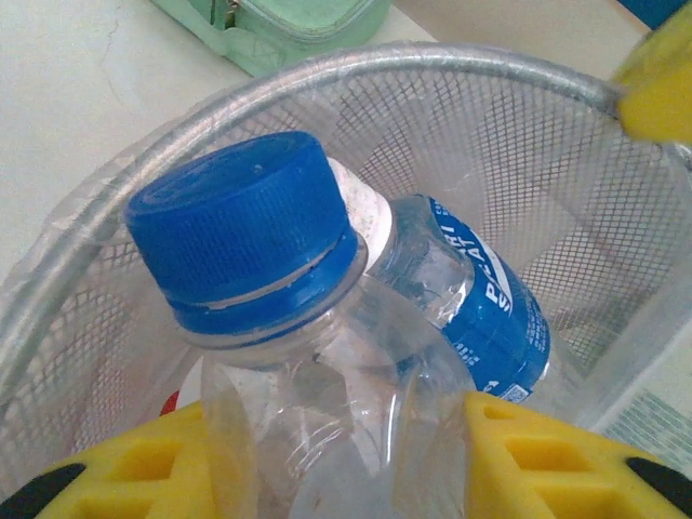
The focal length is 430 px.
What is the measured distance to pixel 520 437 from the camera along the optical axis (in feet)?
0.22

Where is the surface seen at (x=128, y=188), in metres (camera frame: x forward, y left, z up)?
(0.092, 0.047, 0.015)

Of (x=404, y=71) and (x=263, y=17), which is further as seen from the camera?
(x=263, y=17)

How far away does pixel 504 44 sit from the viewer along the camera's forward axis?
1.856ft

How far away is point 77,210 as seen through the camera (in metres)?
0.09

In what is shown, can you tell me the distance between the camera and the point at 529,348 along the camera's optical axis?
0.481 ft

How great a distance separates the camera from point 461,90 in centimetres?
14.3

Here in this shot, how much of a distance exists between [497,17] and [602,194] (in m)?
0.48

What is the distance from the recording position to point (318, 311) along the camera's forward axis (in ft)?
0.23

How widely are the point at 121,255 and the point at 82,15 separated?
43.8 centimetres

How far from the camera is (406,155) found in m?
0.16

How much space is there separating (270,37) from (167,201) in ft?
1.21

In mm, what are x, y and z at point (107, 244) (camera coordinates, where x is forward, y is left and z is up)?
(93, 52, 3)

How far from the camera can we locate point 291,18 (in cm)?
36.5

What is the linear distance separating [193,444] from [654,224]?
187 mm

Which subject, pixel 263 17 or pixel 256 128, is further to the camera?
pixel 263 17

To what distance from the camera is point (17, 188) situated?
0.34 metres

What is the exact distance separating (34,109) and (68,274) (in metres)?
0.38

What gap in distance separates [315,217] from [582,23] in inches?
22.97

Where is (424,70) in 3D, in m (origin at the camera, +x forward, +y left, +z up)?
(0.132, -0.024, 0.059)

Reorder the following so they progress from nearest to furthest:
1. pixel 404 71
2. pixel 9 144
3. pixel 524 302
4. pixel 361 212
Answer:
pixel 361 212 < pixel 404 71 < pixel 524 302 < pixel 9 144

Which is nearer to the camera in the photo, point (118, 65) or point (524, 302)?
point (524, 302)

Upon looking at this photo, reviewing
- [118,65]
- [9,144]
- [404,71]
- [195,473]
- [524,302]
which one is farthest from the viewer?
[118,65]
